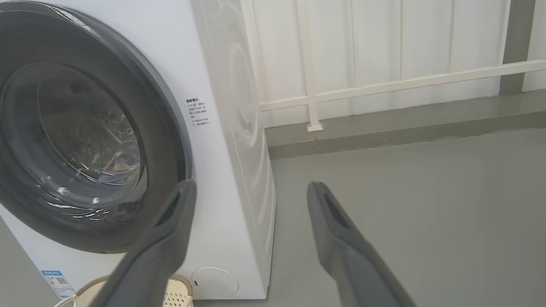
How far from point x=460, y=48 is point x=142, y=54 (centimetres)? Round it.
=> ~126 centimetres
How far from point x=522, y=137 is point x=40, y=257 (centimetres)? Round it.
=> ~153 centimetres
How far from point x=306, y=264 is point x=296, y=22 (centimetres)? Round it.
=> ~90 centimetres
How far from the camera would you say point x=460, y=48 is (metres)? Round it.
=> About 1.18 metres.
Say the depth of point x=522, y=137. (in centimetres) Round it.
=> 106 centimetres.
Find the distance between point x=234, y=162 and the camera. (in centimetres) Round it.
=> I'd say 48 centimetres.
